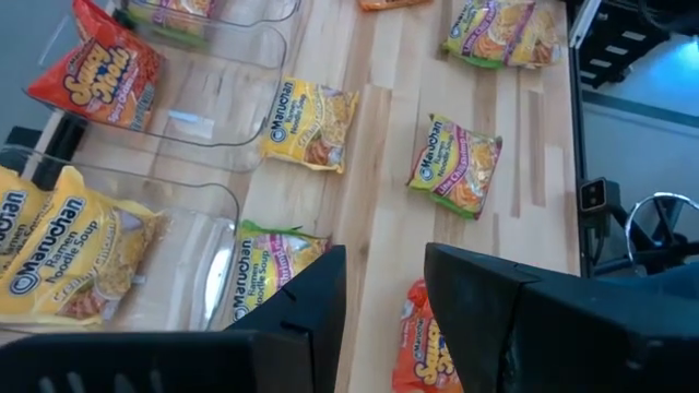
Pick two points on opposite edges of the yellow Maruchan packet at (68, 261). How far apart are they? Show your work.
Actual size ≈ 10.7 cm
Edge pixels: (29, 239), (124, 293)
Size in pixels = sqrt((124 - 29)^2 + (293 - 239)^2) = 109 px
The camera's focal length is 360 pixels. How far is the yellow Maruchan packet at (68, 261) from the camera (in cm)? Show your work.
Distance = focal length * actual size / size in pixels = 360 * 10.7 / 109 = 35.3 cm
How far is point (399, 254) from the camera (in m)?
0.48
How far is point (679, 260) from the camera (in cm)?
132.4
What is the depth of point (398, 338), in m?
0.45
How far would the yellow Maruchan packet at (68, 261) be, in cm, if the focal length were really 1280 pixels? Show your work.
Distance = focal length * actual size / size in pixels = 1280 * 10.7 / 109 = 125.7 cm
